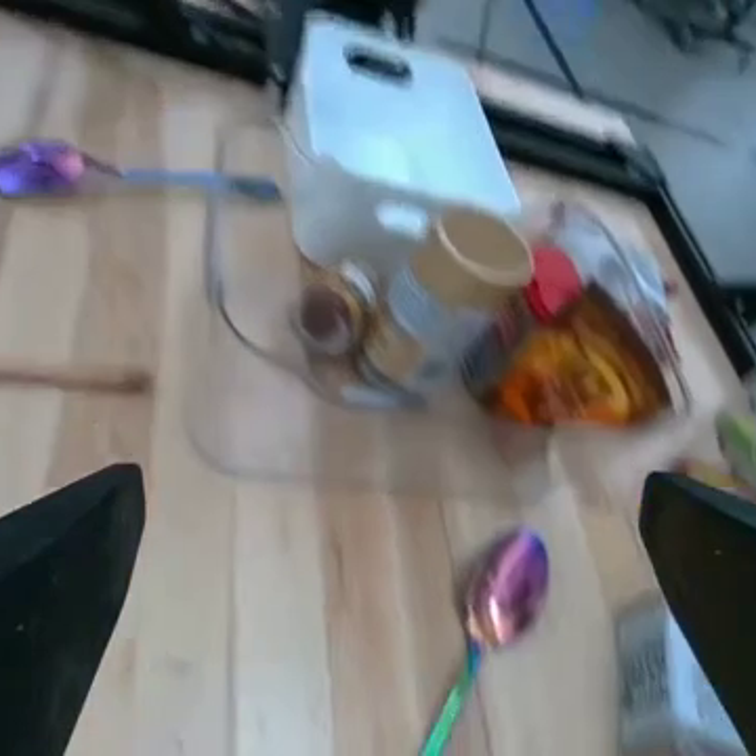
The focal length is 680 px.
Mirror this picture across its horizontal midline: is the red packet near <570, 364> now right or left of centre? Right
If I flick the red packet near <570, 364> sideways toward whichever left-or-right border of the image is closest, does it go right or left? Right
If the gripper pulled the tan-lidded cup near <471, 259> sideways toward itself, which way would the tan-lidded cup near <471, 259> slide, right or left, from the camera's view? Left
